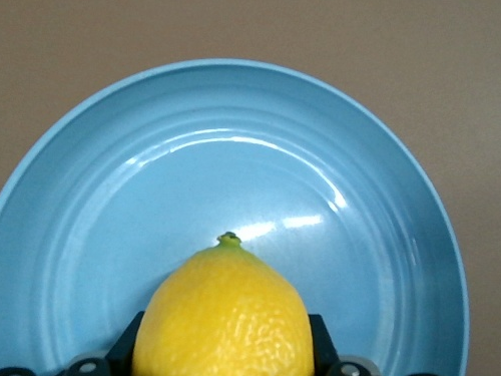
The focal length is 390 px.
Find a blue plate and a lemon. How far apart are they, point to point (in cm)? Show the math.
Blue plate: pixel (188, 151), depth ≈ 17.3 cm
Lemon: pixel (222, 357), depth ≈ 10.4 cm
Offset in the image plane ≈ 6.6 cm
Depth offset = 17.3 − 10.4 = 6.9 cm
Straight-line distance = √(offset in the image plane² + depth offset²) = √(6.6² + 6.9²) = 9.5 cm
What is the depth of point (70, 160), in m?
0.149
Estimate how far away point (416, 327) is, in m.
0.176
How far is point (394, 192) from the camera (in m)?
0.185
